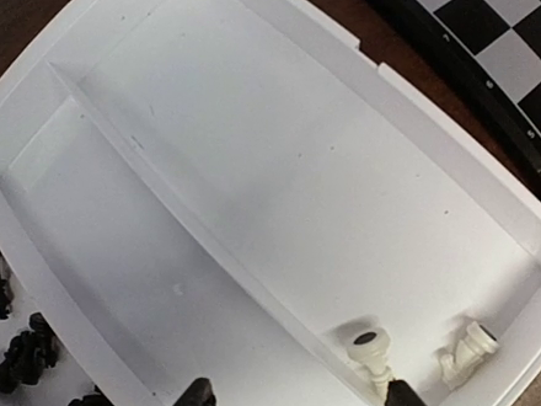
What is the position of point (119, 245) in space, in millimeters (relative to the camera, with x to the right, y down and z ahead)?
(-77, 22, 202)

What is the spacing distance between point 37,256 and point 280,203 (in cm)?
13.7

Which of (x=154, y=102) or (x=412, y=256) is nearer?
(x=412, y=256)

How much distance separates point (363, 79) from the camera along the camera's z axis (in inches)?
6.95

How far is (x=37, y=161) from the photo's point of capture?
0.216 meters

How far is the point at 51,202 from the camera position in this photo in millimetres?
211

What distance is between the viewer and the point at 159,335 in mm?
192

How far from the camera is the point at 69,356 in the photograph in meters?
0.196

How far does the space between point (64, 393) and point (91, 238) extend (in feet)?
0.291

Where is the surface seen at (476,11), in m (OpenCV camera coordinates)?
(0.107, -0.100, 0.182)

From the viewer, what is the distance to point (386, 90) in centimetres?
16.6

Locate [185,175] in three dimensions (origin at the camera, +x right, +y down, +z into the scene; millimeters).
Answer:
(-42, -14, 202)

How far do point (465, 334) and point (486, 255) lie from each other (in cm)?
3.9

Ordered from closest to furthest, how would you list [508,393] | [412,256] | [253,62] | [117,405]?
[508,393]
[117,405]
[412,256]
[253,62]

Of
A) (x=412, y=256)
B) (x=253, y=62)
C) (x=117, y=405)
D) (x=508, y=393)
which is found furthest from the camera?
(x=253, y=62)

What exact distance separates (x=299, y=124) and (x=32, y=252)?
159 millimetres

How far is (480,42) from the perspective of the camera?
17.9 centimetres

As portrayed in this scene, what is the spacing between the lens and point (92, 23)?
0.195 m

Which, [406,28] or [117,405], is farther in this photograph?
[406,28]

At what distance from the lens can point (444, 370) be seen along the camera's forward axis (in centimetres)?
16.7

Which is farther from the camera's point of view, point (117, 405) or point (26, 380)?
point (26, 380)

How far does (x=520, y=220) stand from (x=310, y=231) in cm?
9.6
